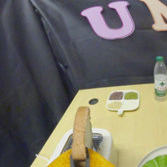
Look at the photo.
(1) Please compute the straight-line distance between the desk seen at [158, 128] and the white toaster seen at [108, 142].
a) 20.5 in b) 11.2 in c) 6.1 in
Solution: b
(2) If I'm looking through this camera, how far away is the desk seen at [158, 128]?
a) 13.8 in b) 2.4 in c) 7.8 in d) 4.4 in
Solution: a
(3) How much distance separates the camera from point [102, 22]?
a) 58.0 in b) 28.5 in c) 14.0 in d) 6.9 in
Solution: b
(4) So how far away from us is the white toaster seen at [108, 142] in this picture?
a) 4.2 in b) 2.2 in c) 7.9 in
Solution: c
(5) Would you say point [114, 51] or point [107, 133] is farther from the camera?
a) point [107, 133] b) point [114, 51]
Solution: b
